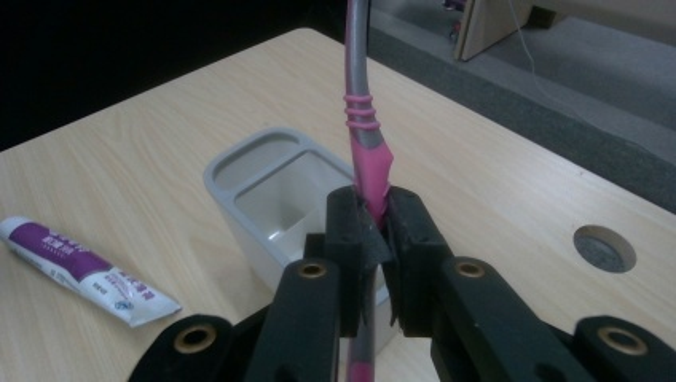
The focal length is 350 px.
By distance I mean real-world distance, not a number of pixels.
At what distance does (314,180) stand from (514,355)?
23.0cm

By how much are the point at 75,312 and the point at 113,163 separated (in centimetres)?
17.9

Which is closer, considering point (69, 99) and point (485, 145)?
point (485, 145)

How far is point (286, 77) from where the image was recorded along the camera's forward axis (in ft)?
1.650

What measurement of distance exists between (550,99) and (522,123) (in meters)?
0.233

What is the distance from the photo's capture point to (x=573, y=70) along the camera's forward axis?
5.415ft

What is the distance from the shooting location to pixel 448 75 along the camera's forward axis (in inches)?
65.54

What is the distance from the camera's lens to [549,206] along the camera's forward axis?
1.134 ft

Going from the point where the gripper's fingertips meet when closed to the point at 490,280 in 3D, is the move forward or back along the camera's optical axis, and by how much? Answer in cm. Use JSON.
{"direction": "back", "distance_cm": 4.6}

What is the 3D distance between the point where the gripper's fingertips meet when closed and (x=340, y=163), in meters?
0.124

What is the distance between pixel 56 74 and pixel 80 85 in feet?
0.136

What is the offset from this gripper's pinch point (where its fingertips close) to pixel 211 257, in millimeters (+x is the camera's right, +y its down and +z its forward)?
(-125, 55, 206)

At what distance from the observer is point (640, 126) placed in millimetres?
1394

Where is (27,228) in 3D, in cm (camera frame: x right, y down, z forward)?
(-28.1, 3.4, 31.2)

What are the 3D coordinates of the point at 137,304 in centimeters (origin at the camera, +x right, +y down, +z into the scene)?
(-15.6, 8.9, 26.9)

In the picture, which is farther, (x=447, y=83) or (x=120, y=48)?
(x=447, y=83)

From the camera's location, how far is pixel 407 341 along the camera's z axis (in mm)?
267

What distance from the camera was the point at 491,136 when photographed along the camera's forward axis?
0.414m

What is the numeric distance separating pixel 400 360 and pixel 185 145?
1.091 feet

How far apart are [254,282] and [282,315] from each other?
259 mm

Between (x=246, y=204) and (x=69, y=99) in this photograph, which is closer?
(x=246, y=204)

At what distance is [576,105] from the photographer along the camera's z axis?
1487 millimetres

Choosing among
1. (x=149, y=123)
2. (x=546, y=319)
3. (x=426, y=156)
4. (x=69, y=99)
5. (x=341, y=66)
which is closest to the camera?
(x=546, y=319)

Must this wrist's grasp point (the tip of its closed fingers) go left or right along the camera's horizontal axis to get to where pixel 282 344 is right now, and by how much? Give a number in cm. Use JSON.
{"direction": "left", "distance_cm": 1.7}

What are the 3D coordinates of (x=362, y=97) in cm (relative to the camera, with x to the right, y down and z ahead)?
(0.7, -2.6, 9.6)

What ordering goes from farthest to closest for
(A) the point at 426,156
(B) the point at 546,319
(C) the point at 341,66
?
(C) the point at 341,66 > (A) the point at 426,156 > (B) the point at 546,319

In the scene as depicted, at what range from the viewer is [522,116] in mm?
1455
